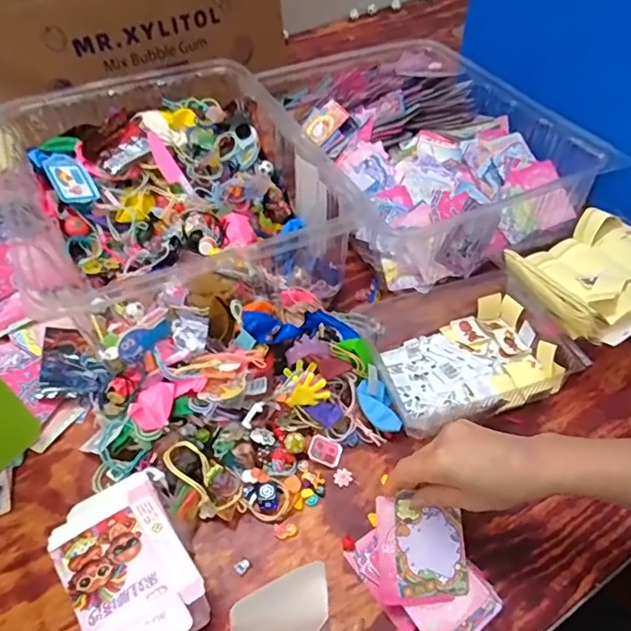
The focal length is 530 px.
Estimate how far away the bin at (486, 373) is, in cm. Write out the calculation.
Endpoints: (396, 410), (580, 349)
Physical size ≈ 21.9 cm
Size in the image = √((580 − 396)² + (410 − 349)²) = 194 px
Depth = focal length × physical size ÷ size in the image = 530 × 21.9 ÷ 194 = 59.8 cm
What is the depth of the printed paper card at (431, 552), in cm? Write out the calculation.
Endpoints: (408, 494), (408, 598)
Physical size ≈ 8.9 cm
Size in the image = 598 − 494 = 104 px
Depth = focal length × physical size ÷ size in the image = 530 × 8.9 ÷ 104 = 45.4 cm
